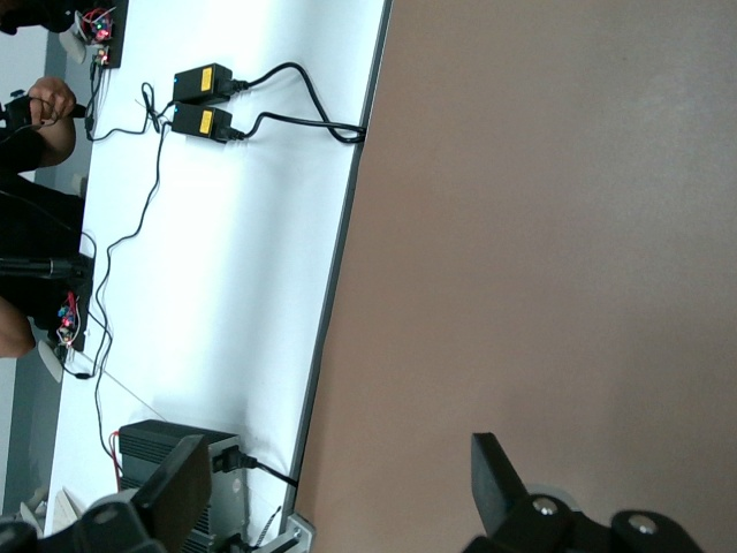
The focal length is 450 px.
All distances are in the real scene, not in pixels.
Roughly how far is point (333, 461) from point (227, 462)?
16.3 centimetres

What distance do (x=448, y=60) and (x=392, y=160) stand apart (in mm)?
110

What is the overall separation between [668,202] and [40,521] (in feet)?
4.670

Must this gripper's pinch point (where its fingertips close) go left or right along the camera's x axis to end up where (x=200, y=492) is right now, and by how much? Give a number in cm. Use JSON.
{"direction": "left", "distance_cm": 4.3}

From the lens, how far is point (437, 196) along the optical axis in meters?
0.439

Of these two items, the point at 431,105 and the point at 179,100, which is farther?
the point at 179,100

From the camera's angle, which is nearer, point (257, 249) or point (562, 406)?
point (562, 406)

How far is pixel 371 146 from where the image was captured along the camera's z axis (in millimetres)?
485

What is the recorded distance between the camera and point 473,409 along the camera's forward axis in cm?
41.4

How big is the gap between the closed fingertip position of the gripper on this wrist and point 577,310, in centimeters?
27.0

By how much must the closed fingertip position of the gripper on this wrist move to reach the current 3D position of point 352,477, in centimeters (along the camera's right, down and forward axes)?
(-0.9, 16.1, 32.8)

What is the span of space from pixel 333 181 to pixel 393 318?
17.9 centimetres

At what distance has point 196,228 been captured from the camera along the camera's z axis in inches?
26.83

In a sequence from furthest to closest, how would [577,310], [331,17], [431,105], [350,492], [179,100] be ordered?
1. [179,100]
2. [331,17]
3. [350,492]
4. [431,105]
5. [577,310]

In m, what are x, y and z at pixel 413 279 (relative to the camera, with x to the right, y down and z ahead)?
(0.043, 0.001, 0.453)

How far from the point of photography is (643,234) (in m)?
0.337

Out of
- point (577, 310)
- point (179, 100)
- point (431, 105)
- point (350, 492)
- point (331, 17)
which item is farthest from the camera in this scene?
point (179, 100)

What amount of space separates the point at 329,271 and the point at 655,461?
0.357 meters

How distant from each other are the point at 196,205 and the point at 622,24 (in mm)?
581

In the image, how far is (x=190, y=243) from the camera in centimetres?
68.9

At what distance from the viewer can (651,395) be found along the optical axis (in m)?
0.332

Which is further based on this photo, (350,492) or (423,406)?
(350,492)

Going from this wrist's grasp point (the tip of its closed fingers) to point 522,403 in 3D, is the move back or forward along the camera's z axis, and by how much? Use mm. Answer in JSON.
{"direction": "forward", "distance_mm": 224}

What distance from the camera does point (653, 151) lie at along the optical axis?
1.094 ft

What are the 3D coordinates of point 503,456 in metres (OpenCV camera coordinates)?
(0.039, 0.052, 0.130)

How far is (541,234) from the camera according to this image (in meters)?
0.381

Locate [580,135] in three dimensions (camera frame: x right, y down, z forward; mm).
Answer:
(172, -117, 363)
